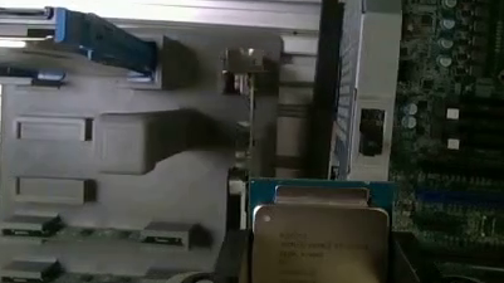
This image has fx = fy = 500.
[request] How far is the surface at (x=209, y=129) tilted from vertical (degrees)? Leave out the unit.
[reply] 90
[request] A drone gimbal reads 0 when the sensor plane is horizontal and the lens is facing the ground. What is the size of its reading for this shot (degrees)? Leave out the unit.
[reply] 8
